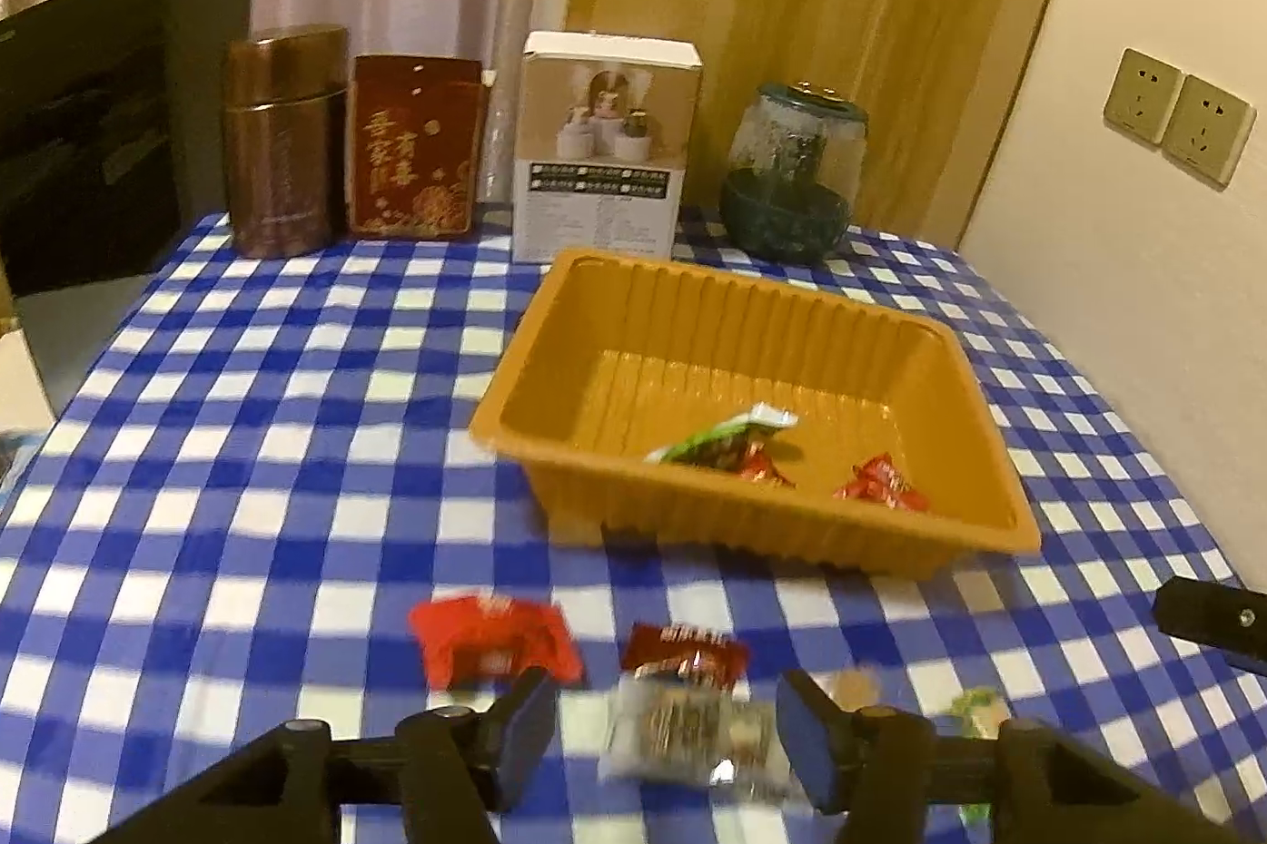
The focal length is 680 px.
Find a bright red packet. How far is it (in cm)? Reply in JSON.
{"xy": [494, 640], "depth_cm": 26.5}
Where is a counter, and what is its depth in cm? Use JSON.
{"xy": [231, 452], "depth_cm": 32.9}
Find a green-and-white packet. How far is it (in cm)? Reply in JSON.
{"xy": [718, 438], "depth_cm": 36.2}
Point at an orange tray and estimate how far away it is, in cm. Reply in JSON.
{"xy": [521, 397], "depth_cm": 32.2}
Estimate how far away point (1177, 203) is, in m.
0.437
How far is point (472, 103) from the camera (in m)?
0.452
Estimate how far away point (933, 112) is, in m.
0.617
